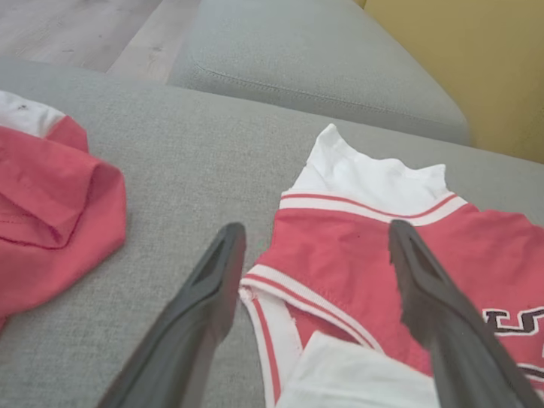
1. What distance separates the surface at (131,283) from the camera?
Approx. 20.6 cm
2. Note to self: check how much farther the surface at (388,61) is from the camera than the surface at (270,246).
Approx. 49.1 cm
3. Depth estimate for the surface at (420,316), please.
Approx. 7.7 cm
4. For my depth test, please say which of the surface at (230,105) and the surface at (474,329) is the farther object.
The surface at (230,105)
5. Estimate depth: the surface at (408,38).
Approx. 104.5 cm
